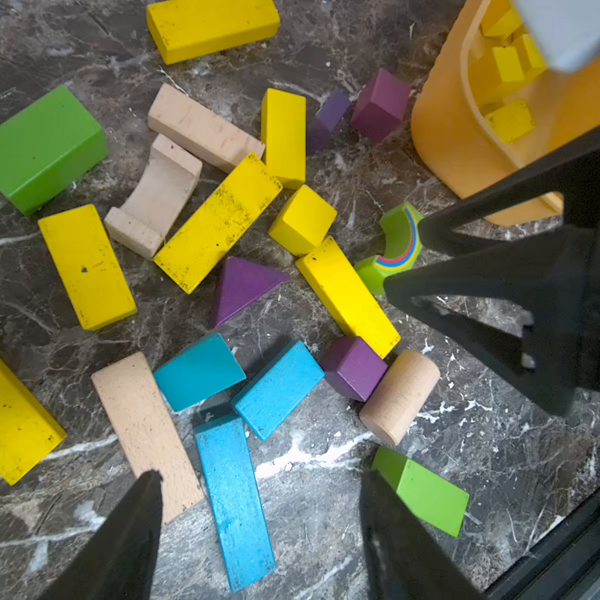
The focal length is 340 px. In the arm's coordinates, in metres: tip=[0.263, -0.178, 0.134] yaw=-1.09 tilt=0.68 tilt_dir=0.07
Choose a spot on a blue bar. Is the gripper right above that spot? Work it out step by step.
Blue bar: pixel (233, 498)
Spot straight below the gripper: (199, 413)
Offset right in the image ≈ 0.019 m
Offset up in the image ≈ -0.045 m
Image right, in the arm's axes = (cos(yaw), sin(yaw)) = (cos(-1.09), sin(-1.09)) = (0.462, -0.887)
Image up, in the arm's axes = (-sin(yaw), cos(yaw)) = (0.887, 0.462)
Move = offset right × image right + offset up × image up = 0.019 × (0.462, -0.887) + (-0.045) × (0.887, 0.462) = (-0.031, -0.038) m
Goal = tip + move = (0.263, -0.178) + (-0.031, -0.038) = (0.232, -0.216) m
Length of the move = √((-0.031)² + (-0.038)²) = 0.049 m
Lined up (within 0.02 m)? 0.049 ≥ 0.02, so no
